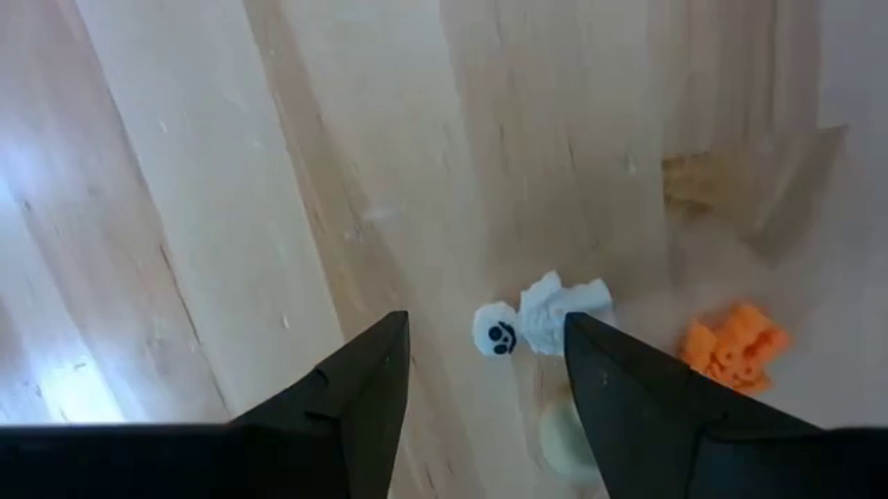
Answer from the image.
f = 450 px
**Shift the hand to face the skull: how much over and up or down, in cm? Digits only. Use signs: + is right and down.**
(0.3, 0.7)

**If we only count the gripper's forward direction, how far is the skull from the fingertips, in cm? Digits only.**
1.1

